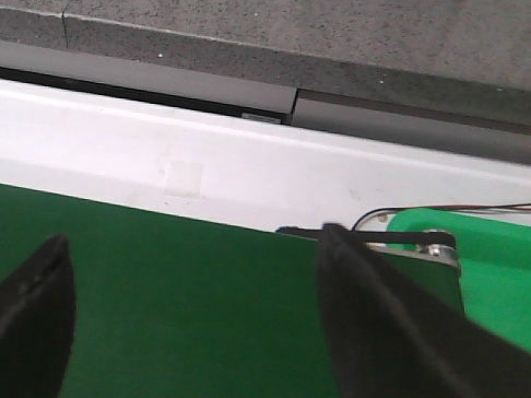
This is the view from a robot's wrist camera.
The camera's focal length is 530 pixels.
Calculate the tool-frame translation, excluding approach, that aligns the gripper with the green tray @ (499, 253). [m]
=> 0.233 m right, 0.165 m down
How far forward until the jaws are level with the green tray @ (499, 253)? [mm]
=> about 248 mm
